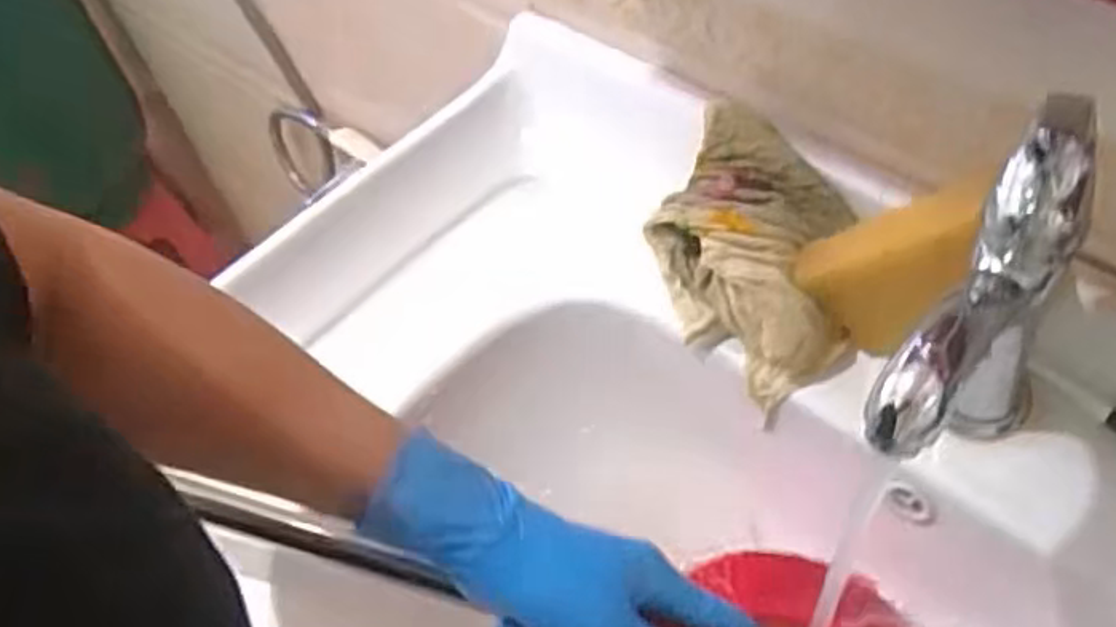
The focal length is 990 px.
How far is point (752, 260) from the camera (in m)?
0.542
